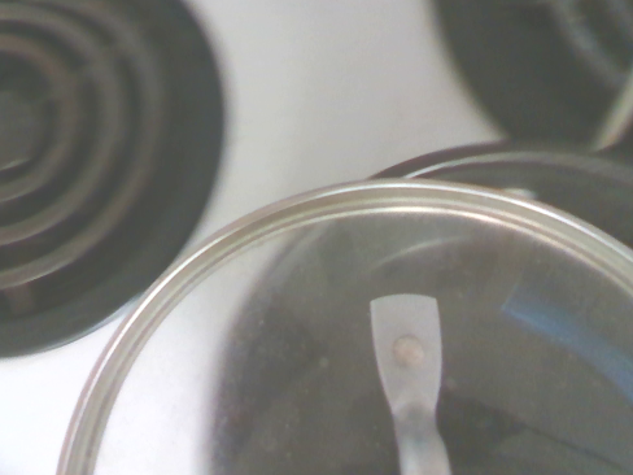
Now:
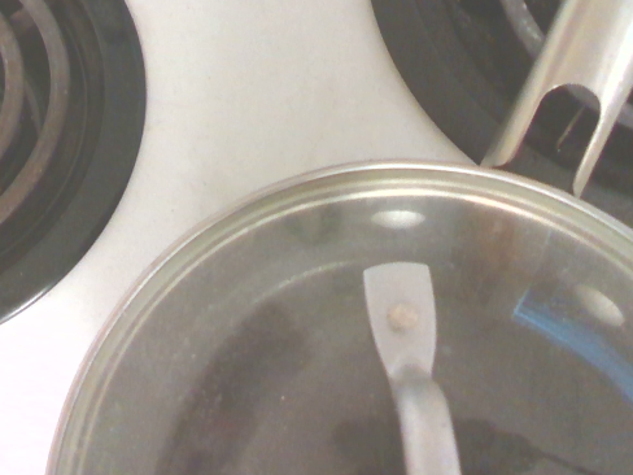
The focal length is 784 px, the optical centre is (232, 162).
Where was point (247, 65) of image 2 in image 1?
[320, 84]
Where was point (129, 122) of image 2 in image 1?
[213, 140]
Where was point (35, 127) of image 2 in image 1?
[129, 147]
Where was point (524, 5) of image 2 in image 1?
[580, 19]
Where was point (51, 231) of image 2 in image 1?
[147, 241]
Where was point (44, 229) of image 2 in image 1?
[141, 238]
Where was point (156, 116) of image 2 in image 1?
[238, 133]
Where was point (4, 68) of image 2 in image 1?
[99, 95]
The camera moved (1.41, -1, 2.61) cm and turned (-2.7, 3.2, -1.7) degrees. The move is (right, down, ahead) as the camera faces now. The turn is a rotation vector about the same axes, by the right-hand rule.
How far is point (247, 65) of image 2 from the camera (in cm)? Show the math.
Same point in image 1: (320, 84)
Lens distortion: small
Without the rotation = (320, 84) rotated by (2.7, -3.2, 1.7) degrees = (279, 49)
Shift in x = 279 − 247 = 32 px
Pixels from centre = 279 − 232 = 47 px
Depth = (focal length × move right − pixels from centre × move ahead) / shift = (784 × 1.41 − 47 × 2.61) / 32 = (1105.44 − 122.67) / 32 = 982.77 / 32 = 30.7 cm
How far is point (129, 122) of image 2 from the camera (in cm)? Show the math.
Same point in image 1: (213, 140)
Lens distortion: small
Without the rotation = (213, 140) rotated by (2.7, -3.2, 1.7) degrees = (170, 102)
Shift in x = 170 − 129 = 41 px
Pixels from centre = 170 − 232 = -62 px
Depth = (focal length × move right − pixels from centre × move ahead) / shift = (784 × 1.41 − (-62) × 2.61) / 41 = (1105.44 − (-161.82)) / 41 = 1267.26 / 41 = 30.9 cm
